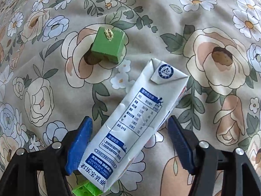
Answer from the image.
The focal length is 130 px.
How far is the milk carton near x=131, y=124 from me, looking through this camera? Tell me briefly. Roughly 3.9 in from the viewpoint.
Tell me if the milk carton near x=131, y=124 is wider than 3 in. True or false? False
